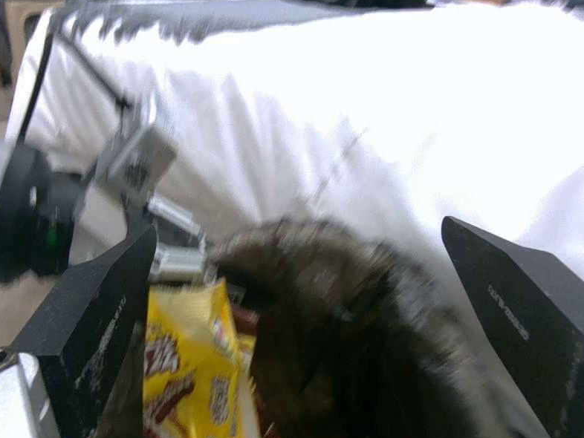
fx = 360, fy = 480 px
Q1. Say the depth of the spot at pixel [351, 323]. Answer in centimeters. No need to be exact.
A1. 31 centimeters

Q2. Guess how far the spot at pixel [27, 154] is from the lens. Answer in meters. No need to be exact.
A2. 0.20 meters

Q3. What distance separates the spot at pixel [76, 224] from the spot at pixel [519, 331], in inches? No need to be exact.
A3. 8 inches

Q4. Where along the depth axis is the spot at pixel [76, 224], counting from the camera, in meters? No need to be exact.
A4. 0.20 meters

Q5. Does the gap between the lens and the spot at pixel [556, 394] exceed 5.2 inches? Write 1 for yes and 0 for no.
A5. 0

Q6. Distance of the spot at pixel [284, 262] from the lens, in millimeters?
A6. 301 millimeters

